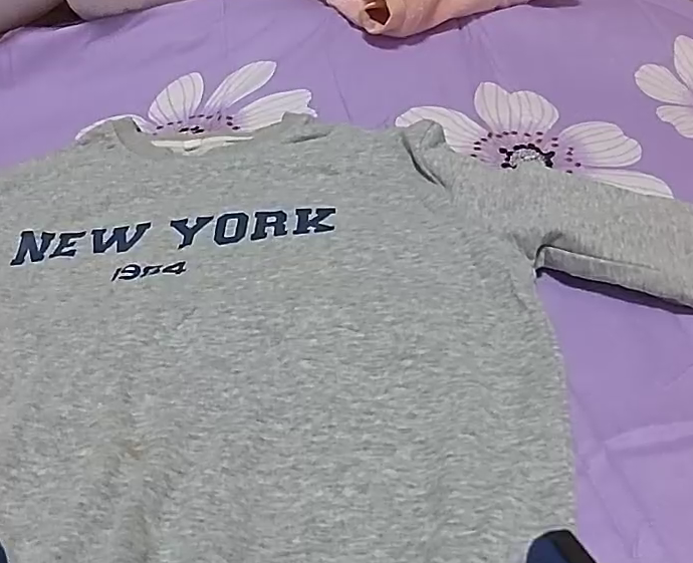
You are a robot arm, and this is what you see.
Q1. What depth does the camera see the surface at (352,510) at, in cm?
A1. The distance from the camera to the surface at (352,510) is 23.1 cm.

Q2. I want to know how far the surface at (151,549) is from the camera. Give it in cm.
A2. Relative to the camera, the surface at (151,549) sits at a depth of 20.8 cm.

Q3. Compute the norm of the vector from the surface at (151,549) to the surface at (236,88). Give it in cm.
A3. As the crow flies, the surface at (151,549) to the surface at (236,88) is 46.9 cm.

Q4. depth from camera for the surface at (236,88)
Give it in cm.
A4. The distance from the camera to the surface at (236,88) is 57.6 cm.

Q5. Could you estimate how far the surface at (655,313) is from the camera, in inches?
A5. The camera sees the surface at (655,313) at a depth of 12.8 in.

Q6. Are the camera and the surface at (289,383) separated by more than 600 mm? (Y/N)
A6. N

